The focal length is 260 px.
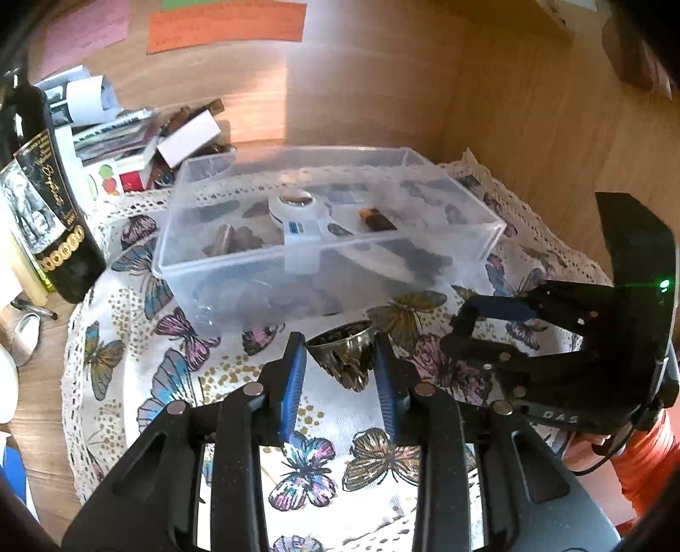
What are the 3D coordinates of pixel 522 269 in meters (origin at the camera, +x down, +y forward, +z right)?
(-0.006, 0.257, 0.219)

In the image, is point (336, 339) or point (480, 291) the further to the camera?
point (480, 291)

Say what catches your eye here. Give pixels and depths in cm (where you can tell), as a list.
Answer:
- butterfly cloth [170, 382]: 13.1 cm
- plastic bin [323, 238]
- metal cup [344, 353]: 11.8 cm

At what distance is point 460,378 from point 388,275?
95mm

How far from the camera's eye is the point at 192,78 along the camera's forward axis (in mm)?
219

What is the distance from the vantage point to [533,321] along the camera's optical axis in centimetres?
21.0

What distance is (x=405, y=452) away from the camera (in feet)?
0.417

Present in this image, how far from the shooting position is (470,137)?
0.393 m

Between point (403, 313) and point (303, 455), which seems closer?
point (303, 455)

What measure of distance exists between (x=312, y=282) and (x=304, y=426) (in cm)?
8.8

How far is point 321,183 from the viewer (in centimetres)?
32.9

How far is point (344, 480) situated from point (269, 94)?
1.356 feet

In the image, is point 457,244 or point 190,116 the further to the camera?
point 190,116

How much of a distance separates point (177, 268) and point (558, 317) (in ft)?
0.782

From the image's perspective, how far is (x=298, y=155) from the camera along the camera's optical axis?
0.248m

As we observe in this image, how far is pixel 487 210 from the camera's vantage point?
19.9cm

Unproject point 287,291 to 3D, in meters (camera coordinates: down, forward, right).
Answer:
(0.011, 0.156, -0.032)

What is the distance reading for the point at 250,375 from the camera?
0.149 meters
